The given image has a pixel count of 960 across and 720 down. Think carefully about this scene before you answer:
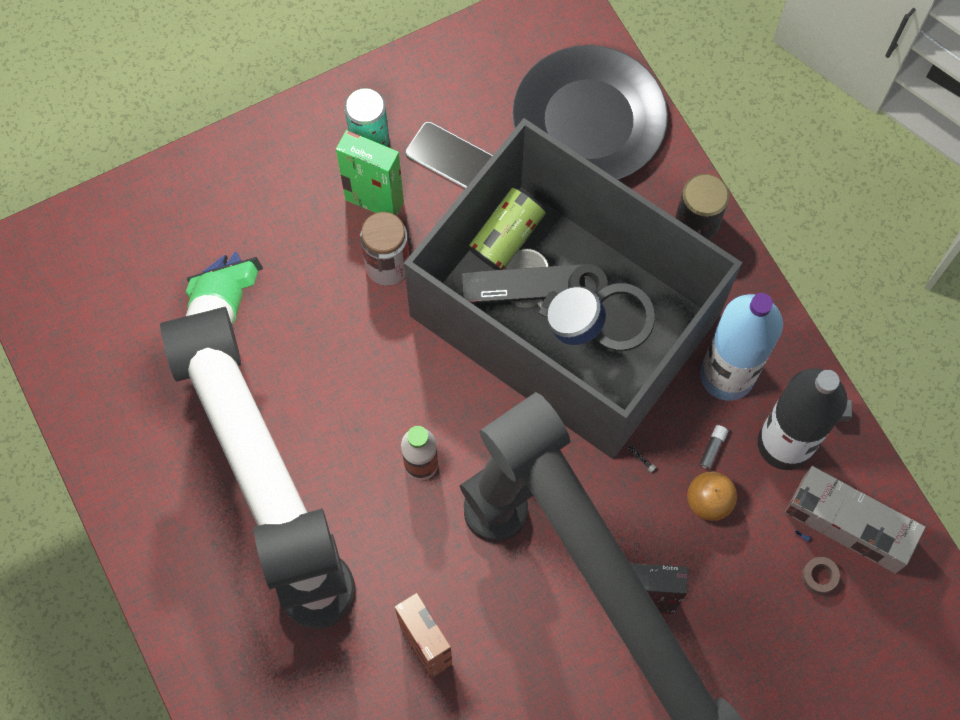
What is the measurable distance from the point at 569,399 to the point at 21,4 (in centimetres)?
209.6

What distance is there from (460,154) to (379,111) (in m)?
0.173

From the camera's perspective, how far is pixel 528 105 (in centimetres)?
259.0

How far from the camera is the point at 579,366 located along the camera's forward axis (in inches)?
96.42

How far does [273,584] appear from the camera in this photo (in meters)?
2.024

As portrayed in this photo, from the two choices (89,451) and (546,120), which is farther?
(546,120)

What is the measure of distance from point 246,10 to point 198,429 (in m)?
1.610

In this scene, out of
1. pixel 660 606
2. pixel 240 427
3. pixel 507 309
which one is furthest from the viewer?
pixel 507 309

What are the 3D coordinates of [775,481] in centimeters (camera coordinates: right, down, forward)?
(45.9, 18.9, 239.1)

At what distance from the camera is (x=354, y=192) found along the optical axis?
2.499 metres

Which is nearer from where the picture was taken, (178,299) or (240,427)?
(240,427)

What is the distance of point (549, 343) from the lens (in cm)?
246.2

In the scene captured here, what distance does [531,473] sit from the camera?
182.9 cm

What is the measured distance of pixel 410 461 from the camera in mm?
2297

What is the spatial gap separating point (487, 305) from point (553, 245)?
0.151 meters

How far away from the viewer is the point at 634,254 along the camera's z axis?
2.479 meters

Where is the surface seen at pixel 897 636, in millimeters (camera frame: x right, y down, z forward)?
(627, 415, 2312)
